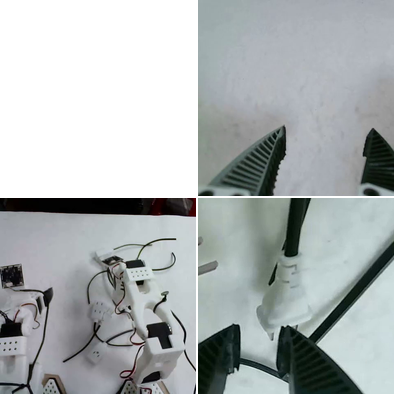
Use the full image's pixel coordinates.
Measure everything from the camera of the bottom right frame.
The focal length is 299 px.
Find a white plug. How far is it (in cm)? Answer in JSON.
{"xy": [283, 302], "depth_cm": 12.9}
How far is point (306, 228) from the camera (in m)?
0.124
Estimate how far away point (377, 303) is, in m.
0.143
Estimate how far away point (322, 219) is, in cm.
12.2
